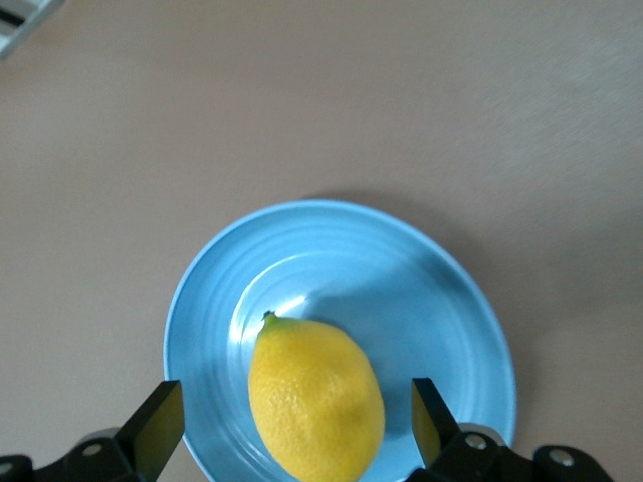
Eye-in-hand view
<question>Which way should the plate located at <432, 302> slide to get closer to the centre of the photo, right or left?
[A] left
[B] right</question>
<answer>A</answer>
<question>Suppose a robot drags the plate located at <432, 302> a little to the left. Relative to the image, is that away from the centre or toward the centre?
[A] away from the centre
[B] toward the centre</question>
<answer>B</answer>
